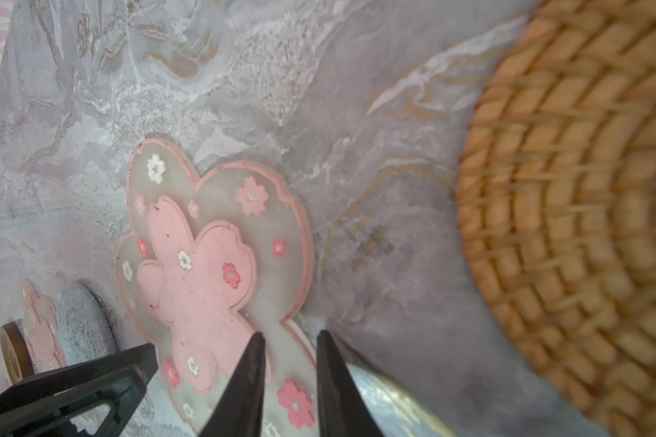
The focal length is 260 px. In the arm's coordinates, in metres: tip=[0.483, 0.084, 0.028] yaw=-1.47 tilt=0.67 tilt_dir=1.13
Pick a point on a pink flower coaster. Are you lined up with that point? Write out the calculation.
Pink flower coaster: at (215, 259)
Going straight down, the gripper lands at: (298, 333)
Error right in the picture ≈ -0.044 m
Error up in the picture ≈ 0.019 m
Picture right, in the arm's axes = (cos(yaw), sin(yaw)) = (cos(-1.47), sin(-1.47)) = (0.101, -0.995)
Picture up, in the arm's axes = (-sin(yaw), cos(yaw)) = (0.995, 0.101)
Move = error right · picture right + error up · picture up = -0.044 · (0.101, -0.995) + 0.019 · (0.995, 0.101) = (0.014, 0.046) m
Goal = tip + move = (0.483, 0.084) + (0.014, 0.046) = (0.497, 0.130) m
Distance to move = √(0.014² + 0.046²) = 0.048 m
Lined up (within 0.02 m)? 0.048 ≥ 0.02, so no
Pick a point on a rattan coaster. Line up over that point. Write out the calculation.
Rattan coaster: at (560, 200)
Going straight down, the gripper lands at: (298, 333)
Error right in the picture ≈ 0.066 m
Error up in the picture ≈ 0.055 m
Picture right, in the arm's axes = (cos(yaw), sin(yaw)) = (cos(-1.47), sin(-1.47)) = (0.101, -0.995)
Picture up, in the arm's axes = (-sin(yaw), cos(yaw)) = (0.995, 0.101)
Move = error right · picture right + error up · picture up = 0.066 · (0.101, -0.995) + 0.055 · (0.995, 0.101) = (0.061, -0.060) m
Goal = tip + move = (0.483, 0.084) + (0.061, -0.060) = (0.544, 0.024) m
Distance to move = √(0.061² + (-0.060)²) = 0.086 m
Already lined up (within 0.02 m)? 0.086 ≥ 0.02, so no
